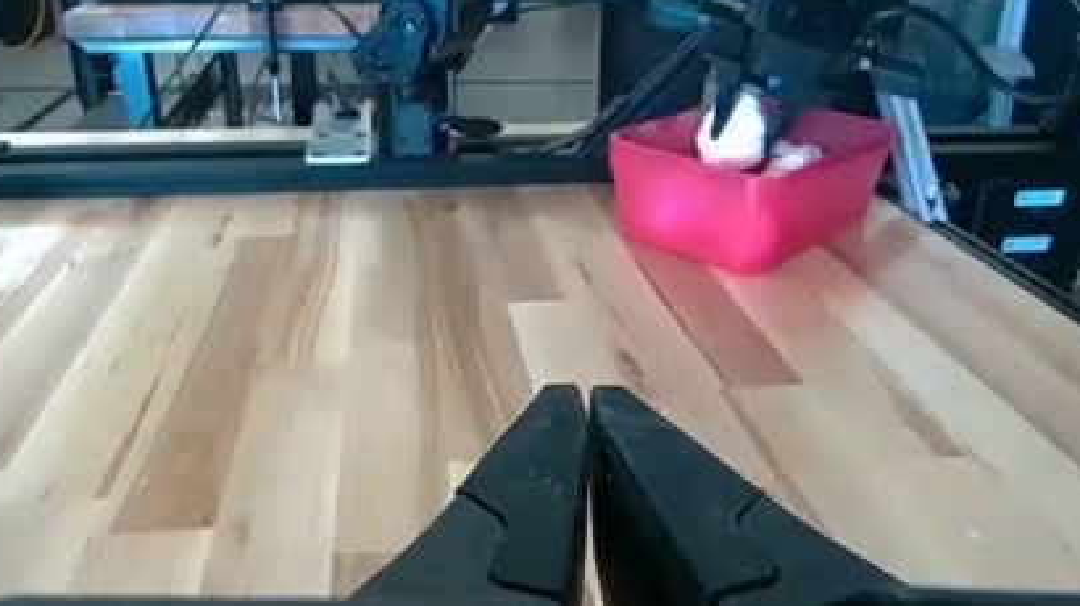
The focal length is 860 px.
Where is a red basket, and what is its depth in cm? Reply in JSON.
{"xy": [723, 217], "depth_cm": 51.0}
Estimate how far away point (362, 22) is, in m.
1.618
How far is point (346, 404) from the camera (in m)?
0.390
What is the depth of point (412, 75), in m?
0.625
